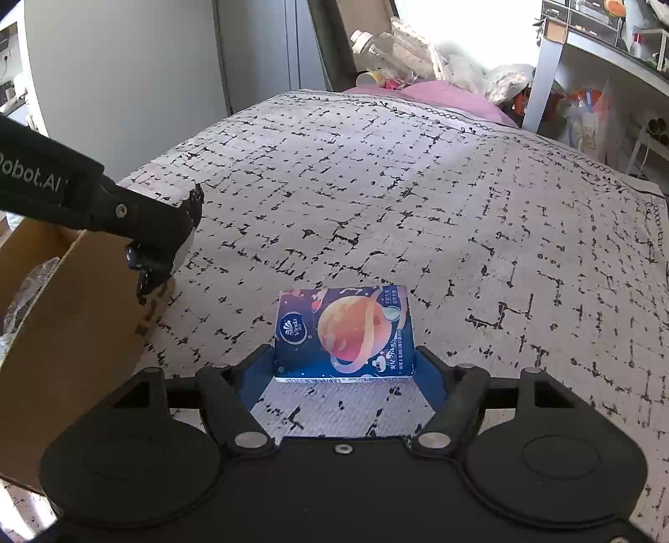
- breadth of the blue tissue pack located at <351, 334>: 0.064 m.
- measured depth of the cardboard box located at <80, 340>: 0.130 m.
